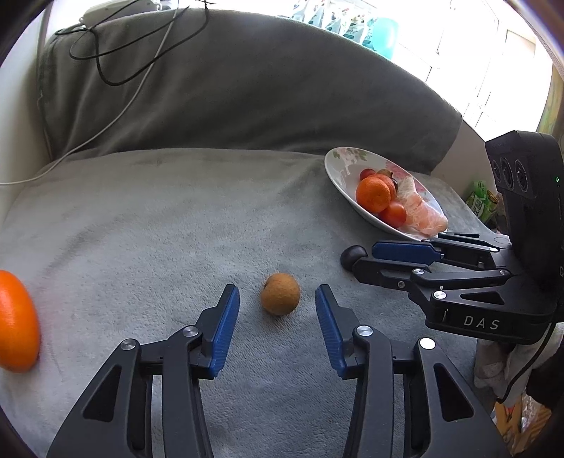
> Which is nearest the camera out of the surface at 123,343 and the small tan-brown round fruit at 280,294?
surface at 123,343
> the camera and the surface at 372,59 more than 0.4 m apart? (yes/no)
No.
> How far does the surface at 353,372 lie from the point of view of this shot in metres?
0.063
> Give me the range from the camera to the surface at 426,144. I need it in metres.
0.367
